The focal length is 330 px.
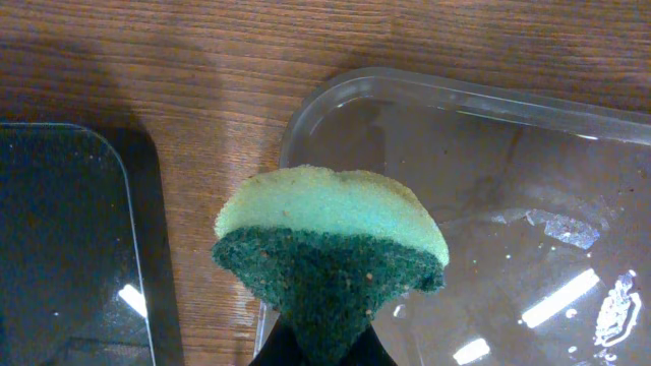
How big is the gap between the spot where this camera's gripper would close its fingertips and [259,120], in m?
0.118

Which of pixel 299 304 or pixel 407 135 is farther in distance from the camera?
pixel 407 135

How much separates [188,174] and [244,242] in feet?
0.439

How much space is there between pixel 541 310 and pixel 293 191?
0.211 metres

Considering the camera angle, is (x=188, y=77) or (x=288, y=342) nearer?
(x=288, y=342)

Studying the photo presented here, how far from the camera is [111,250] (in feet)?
0.687

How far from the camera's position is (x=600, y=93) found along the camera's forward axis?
0.172 meters

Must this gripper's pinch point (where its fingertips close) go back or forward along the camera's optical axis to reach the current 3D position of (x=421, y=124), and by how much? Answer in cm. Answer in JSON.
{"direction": "forward", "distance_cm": 8.5}

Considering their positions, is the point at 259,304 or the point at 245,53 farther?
the point at 259,304

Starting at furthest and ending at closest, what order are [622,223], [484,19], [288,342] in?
[622,223]
[484,19]
[288,342]

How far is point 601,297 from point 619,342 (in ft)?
0.123

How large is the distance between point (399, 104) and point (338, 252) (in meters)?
0.124

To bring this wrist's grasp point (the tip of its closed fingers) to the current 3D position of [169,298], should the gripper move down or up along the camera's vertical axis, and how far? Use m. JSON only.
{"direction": "down", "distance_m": 0.039}

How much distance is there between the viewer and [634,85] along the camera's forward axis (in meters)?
0.171

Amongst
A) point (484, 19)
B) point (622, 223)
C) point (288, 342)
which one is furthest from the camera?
point (622, 223)

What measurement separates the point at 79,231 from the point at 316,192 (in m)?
0.202

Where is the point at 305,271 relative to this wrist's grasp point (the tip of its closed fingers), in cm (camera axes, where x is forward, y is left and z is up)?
(-2.0, 0.4, 1.4)

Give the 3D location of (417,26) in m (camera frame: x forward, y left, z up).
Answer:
(0.168, -0.047, 0.080)

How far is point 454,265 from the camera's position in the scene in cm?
20.3

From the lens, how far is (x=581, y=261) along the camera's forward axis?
0.652 ft

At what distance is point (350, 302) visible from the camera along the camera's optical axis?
0.072 meters

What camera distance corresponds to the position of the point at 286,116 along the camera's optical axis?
0.183 metres

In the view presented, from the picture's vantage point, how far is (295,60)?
17.5 centimetres

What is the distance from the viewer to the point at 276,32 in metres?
0.171

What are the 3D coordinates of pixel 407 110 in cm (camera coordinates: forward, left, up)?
(17.9, -4.4, 4.0)

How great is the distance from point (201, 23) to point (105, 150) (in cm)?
9.3

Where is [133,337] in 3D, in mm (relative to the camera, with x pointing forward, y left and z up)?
(228, 134, -107)
